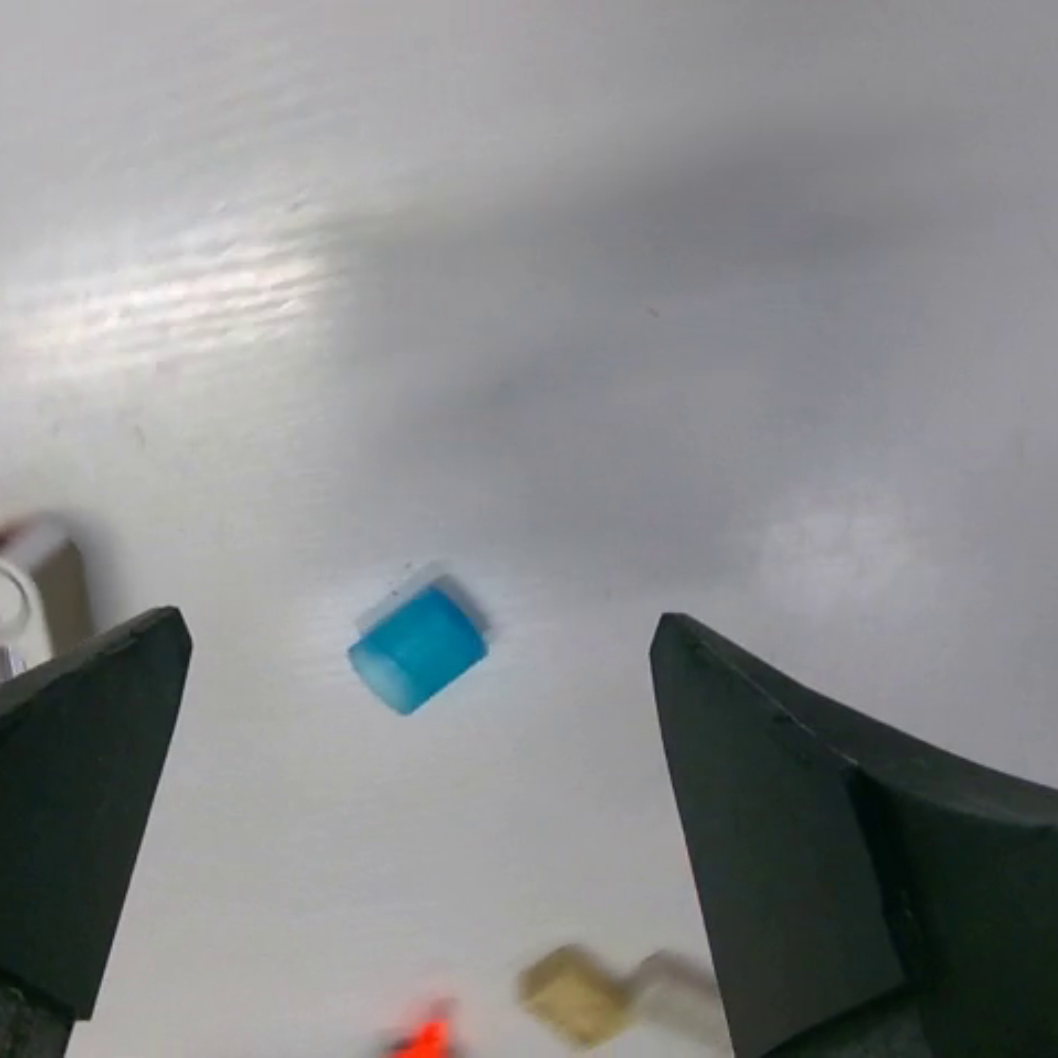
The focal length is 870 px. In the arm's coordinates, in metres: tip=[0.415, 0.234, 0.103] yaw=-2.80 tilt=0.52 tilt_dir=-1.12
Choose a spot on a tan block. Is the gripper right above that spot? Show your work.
Tan block: pixel (569, 992)
Where the gripper would land: (449, 481)
Gap right in the image ≈ 0.041 m
Gap up in the image ≈ -0.175 m
Image right, in the arm's axes = (cos(yaw), sin(yaw)) = (cos(-2.80), sin(-2.80)) = (-0.942, -0.335)
Image up, in the arm's axes = (-sin(yaw), cos(yaw)) = (0.335, -0.942)
Move = gap right × image right + gap up × image up = 0.041 × (-0.942, -0.335) + (-0.175) × (0.335, -0.942) = (-0.097, 0.151) m
New position = tip + move = (0.415, 0.234) + (-0.097, 0.151) = (0.318, 0.385) m
Distance to move = √((-0.097)² + 0.151²) = 0.179 m
Lined up (within 0.02 m)? 0.179 ≥ 0.02, so no
